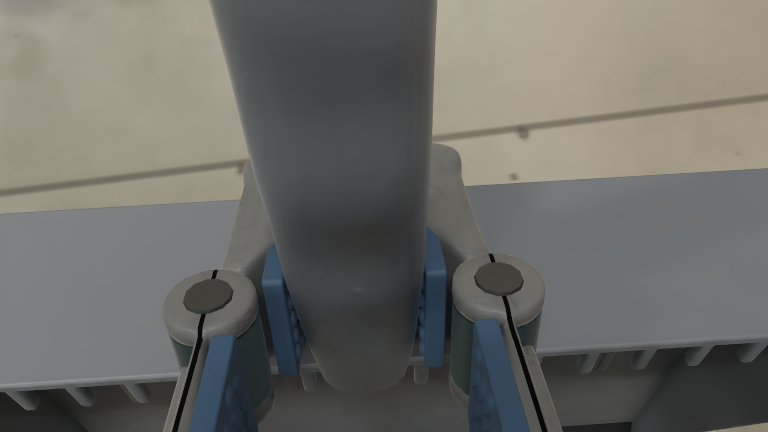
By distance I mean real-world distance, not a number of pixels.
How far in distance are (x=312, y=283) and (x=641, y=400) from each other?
0.231 meters

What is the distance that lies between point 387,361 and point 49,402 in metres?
0.174

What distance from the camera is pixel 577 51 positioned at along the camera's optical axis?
1.414 feet

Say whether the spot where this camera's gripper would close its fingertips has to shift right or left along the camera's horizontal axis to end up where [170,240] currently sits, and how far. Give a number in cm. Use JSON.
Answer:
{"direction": "left", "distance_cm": 4.6}

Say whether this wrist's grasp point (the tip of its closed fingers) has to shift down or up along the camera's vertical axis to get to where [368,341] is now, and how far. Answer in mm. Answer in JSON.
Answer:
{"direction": "down", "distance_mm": 19}

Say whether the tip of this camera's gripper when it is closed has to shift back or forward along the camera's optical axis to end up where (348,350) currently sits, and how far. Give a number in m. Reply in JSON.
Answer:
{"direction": "back", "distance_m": 0.019}

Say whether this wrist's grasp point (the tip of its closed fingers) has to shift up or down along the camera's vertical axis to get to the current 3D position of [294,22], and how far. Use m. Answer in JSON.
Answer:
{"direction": "up", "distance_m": 0.020}

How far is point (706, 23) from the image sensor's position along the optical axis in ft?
1.414

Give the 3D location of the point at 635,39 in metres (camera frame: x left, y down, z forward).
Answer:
(-0.170, -0.119, 0.431)

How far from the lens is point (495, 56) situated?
430 millimetres

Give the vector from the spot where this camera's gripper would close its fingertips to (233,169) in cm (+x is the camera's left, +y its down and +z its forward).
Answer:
(9.6, -3.5, 29.7)

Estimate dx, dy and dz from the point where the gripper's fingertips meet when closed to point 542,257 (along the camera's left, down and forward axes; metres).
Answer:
(-0.043, 0.007, 0.014)

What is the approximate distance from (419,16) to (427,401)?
22.8cm

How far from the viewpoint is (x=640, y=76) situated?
1.422 ft

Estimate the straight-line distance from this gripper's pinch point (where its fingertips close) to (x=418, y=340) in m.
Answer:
0.027

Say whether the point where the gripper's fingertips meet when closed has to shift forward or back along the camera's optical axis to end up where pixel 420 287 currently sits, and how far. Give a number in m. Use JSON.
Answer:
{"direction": "back", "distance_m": 0.029}

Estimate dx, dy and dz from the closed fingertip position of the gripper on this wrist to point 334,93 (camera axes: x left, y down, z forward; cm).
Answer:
(-0.1, -1.5, -7.3)

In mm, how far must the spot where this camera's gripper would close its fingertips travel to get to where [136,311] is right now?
53

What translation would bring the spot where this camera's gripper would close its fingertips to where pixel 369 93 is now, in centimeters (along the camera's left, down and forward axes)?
(-0.5, -1.5, -7.3)

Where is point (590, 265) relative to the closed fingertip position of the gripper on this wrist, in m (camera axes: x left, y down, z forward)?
(-0.054, 0.008, 0.012)
